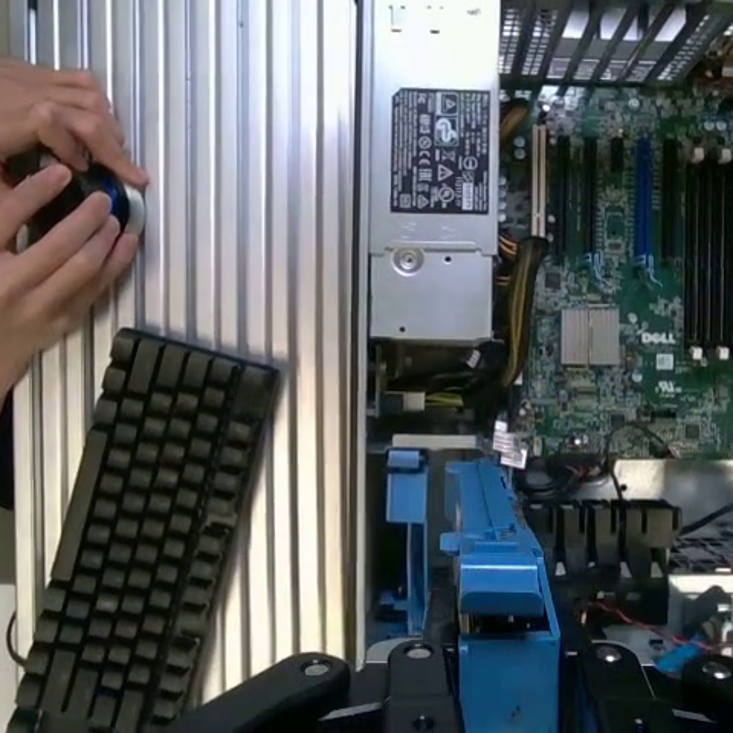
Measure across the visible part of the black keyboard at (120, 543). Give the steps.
Real span ~ 12.1 cm
Edge pixels: (63, 527), (222, 571)
Span in the image = sqrt((222 - 63)**2 + (571 - 527)**2) = 165 px
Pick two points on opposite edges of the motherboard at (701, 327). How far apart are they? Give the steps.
Real span ~ 28.5 cm
Edge pixels: (700, 457), (703, 89)
Span in the image = sqrt((703 - 700)**2 + (457 - 89)**2) = 368 px
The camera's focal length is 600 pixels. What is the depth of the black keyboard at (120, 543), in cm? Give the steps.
Depth = focal length * real span / span in the image = 600 * 12.1 / 165 = 44.0 cm
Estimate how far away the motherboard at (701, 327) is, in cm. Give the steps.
Depth = focal length * real span / span in the image = 600 * 28.5 / 368 = 46.5 cm
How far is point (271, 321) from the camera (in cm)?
47.0
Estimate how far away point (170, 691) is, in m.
0.437
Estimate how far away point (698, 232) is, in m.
0.460
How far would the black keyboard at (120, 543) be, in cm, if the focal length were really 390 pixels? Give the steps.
Depth = focal length * real span / span in the image = 390 * 12.1 / 165 = 28.6 cm
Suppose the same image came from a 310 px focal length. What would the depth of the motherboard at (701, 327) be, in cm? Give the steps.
Depth = focal length * real span / span in the image = 310 * 28.5 / 368 = 24.0 cm
